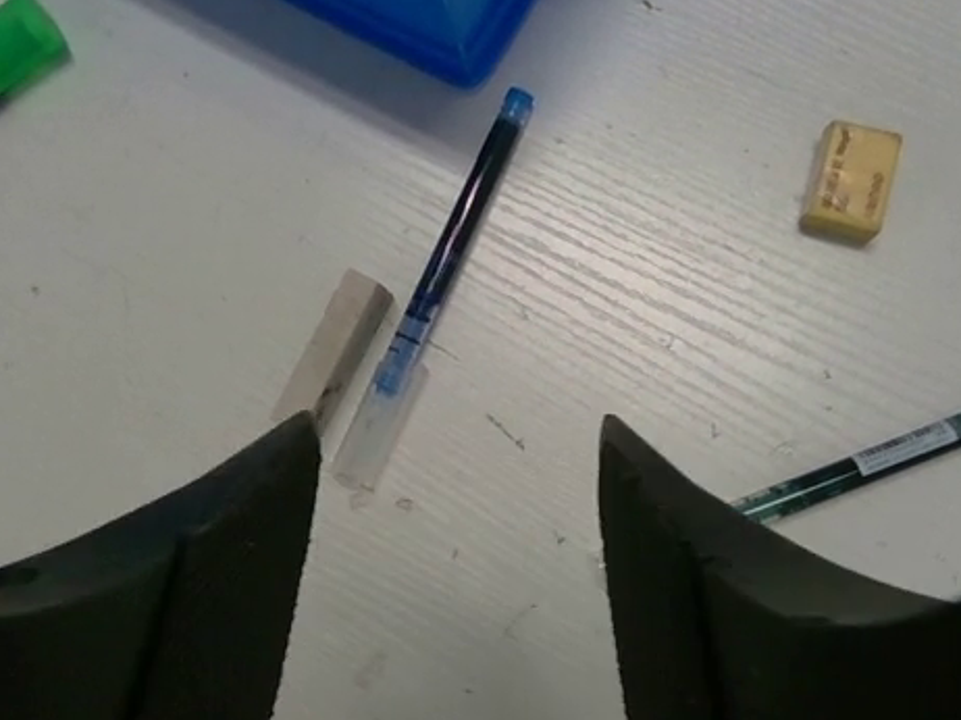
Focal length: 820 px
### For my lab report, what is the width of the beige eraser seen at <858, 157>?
2.3 centimeters.

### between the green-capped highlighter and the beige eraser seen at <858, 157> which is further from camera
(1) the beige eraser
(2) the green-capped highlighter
(2) the green-capped highlighter

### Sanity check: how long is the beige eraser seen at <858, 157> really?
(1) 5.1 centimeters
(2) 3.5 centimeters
(2) 3.5 centimeters

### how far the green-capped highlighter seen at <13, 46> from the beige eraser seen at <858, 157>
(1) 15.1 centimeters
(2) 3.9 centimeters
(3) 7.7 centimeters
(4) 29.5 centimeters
(4) 29.5 centimeters

